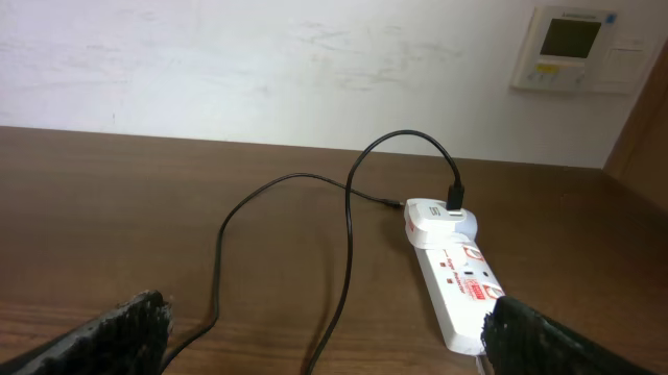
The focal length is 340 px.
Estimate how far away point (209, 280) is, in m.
0.33
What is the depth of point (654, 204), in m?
0.55
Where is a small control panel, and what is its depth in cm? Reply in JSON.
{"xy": [569, 47], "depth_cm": 54.1}
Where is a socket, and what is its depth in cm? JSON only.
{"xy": [459, 275], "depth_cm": 32.3}
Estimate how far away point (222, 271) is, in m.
0.34
